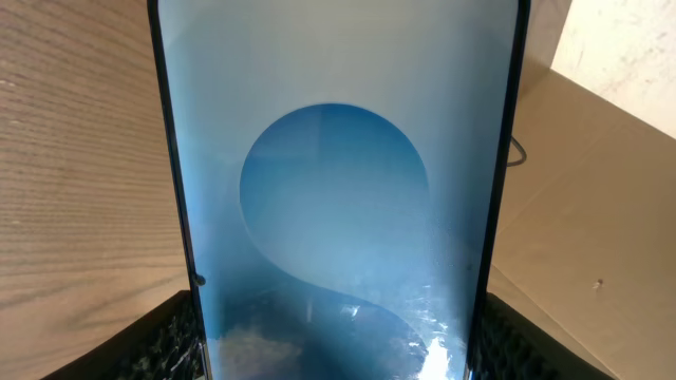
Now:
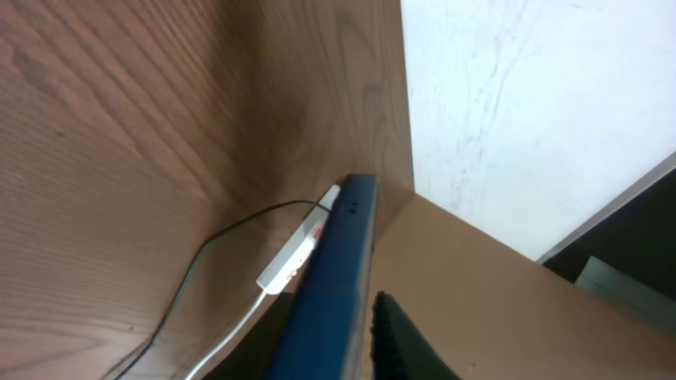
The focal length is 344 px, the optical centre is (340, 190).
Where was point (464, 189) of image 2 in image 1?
[645, 63]
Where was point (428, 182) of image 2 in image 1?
[577, 57]
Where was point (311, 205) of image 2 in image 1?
hidden
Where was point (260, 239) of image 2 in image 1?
hidden
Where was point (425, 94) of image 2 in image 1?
out of view
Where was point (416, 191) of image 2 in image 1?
[553, 68]
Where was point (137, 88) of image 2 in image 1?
out of view
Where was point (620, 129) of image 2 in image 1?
out of view
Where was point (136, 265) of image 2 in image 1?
hidden
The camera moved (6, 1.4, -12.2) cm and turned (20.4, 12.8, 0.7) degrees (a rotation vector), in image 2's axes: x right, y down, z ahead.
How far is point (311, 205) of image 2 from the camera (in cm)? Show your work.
In image 1: hidden, so can't triangulate
Estimated depth ~ 55.8 cm
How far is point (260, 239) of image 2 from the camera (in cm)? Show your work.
In image 1: hidden, so can't triangulate
Estimated depth ~ 49.3 cm
